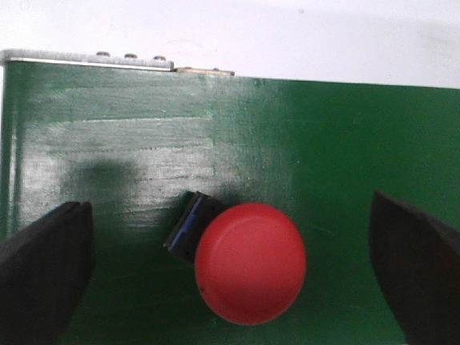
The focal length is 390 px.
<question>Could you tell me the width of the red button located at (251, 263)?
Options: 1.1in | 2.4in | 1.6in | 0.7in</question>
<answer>1.6in</answer>
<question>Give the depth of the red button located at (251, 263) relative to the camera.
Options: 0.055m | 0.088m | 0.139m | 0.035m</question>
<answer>0.139m</answer>
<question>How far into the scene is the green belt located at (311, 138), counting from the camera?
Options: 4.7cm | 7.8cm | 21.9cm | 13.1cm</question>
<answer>21.9cm</answer>
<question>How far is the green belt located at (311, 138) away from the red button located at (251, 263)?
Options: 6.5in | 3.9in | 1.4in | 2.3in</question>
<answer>3.9in</answer>
